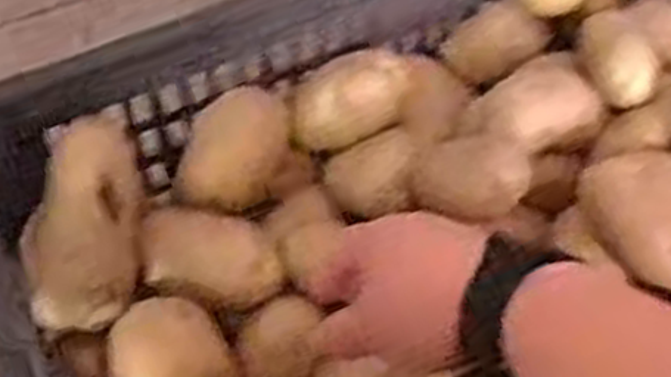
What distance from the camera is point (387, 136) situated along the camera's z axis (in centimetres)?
70.1

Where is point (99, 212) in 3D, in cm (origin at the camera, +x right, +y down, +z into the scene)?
(-13.4, 1.4, 62.1)

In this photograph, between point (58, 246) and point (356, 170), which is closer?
point (58, 246)

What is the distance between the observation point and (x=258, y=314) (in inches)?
24.99

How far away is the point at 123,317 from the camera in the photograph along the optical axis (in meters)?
0.621

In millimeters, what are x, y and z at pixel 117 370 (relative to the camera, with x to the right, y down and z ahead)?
(-122, 102, 611)

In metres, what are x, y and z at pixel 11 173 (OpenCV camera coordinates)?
(-0.186, -0.009, 0.620)

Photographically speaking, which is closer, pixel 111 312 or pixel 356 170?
pixel 111 312

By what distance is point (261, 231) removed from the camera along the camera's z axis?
65.3 centimetres

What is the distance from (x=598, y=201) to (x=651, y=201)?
0.032 m

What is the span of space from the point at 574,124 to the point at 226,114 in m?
0.207

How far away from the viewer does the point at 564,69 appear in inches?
26.37

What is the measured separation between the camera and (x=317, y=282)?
63.5 cm

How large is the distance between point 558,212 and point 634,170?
6.0cm

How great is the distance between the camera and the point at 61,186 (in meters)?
0.611

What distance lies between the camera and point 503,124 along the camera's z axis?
2.151 ft

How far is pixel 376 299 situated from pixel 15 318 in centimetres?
20.2

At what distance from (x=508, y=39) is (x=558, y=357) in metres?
0.382

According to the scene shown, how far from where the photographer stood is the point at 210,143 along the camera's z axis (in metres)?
0.679
